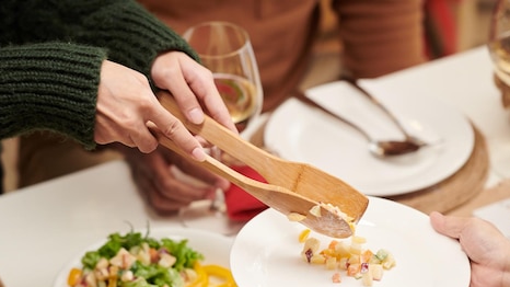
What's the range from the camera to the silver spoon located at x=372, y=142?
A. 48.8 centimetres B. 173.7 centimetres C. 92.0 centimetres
B.
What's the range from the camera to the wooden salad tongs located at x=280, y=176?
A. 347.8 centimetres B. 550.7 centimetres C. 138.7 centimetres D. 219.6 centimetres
C.
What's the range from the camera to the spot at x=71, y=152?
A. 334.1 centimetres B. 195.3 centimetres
B.
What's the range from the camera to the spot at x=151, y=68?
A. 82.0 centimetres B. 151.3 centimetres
B.
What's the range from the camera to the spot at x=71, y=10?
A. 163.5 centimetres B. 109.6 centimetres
A.
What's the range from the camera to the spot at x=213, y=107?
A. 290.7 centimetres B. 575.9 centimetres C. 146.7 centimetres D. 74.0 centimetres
C.
